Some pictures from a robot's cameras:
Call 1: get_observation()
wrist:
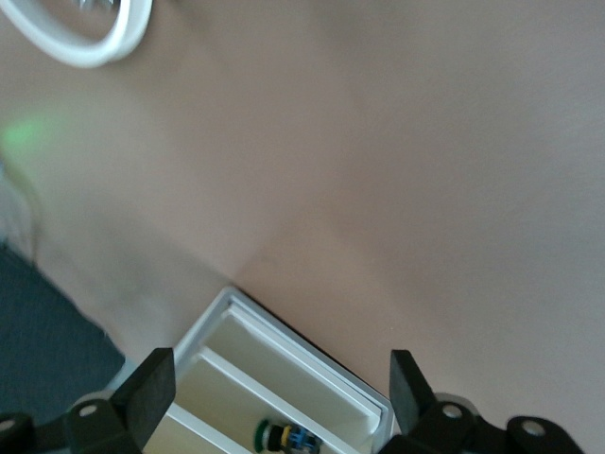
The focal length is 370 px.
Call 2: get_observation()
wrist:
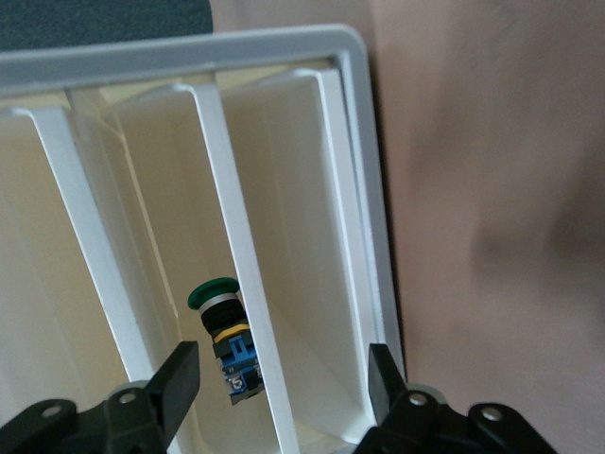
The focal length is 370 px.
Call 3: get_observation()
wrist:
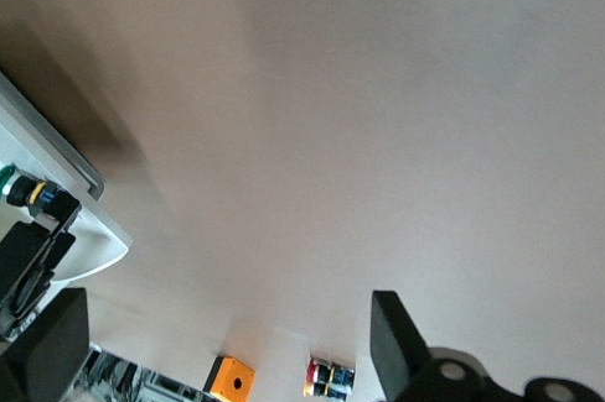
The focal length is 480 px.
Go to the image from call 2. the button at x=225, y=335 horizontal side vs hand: left
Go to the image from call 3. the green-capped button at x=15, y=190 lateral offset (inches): left by 8.3
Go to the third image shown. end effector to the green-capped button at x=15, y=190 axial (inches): 10.5
